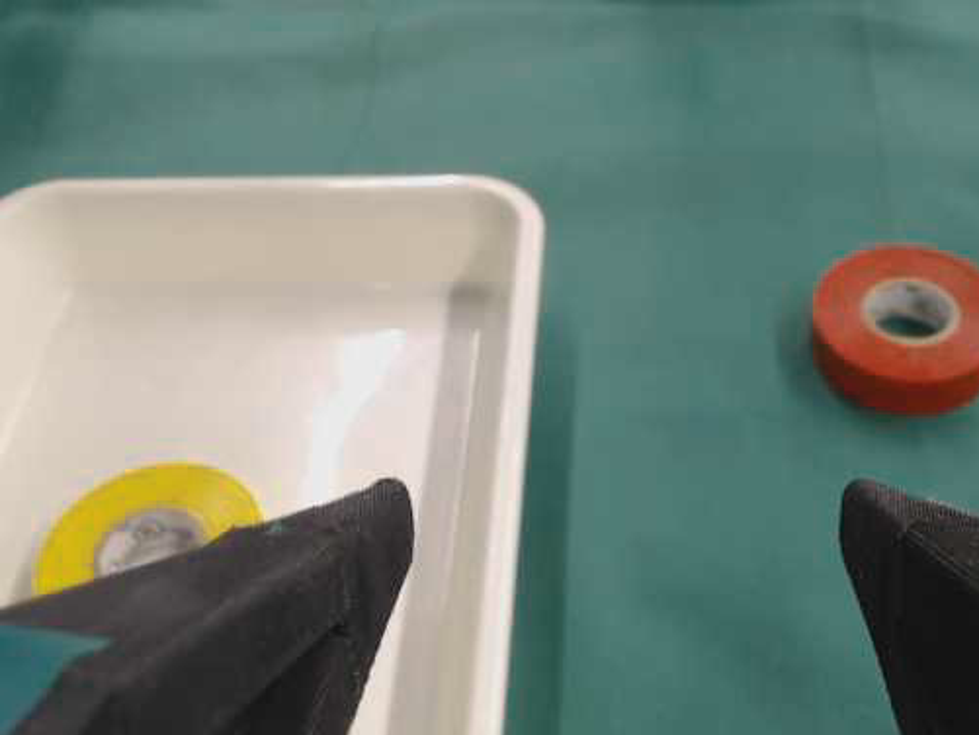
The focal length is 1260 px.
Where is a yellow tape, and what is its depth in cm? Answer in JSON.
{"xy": [153, 513], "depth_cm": 42.9}
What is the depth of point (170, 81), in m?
0.629
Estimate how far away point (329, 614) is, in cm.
14.0
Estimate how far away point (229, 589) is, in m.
0.119
